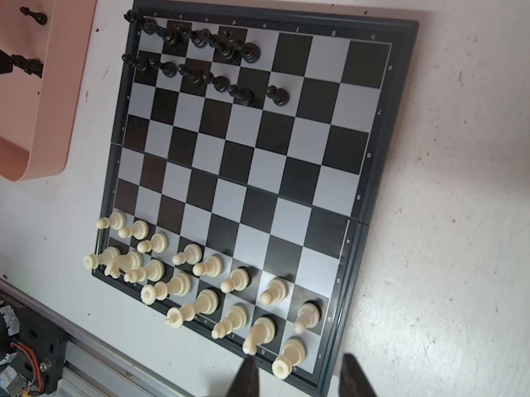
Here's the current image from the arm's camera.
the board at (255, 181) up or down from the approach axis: down
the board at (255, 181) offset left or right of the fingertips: 1.1 in to the left
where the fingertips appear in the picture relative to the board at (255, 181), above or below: below
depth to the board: 9.8 in
